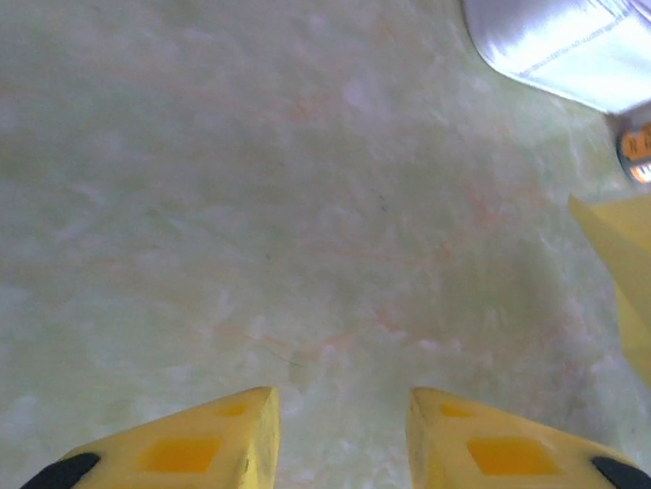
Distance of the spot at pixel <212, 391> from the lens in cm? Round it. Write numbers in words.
twenty centimetres
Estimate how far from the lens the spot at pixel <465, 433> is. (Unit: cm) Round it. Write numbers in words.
seven centimetres
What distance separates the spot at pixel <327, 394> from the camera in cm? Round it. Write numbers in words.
twenty-two centimetres
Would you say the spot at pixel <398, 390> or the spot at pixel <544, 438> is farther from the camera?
the spot at pixel <398, 390>
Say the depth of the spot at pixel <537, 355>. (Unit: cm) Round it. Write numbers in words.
thirty-one centimetres
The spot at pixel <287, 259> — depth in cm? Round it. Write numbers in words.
twenty-two centimetres
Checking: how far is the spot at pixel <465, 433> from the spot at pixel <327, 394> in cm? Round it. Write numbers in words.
sixteen centimetres
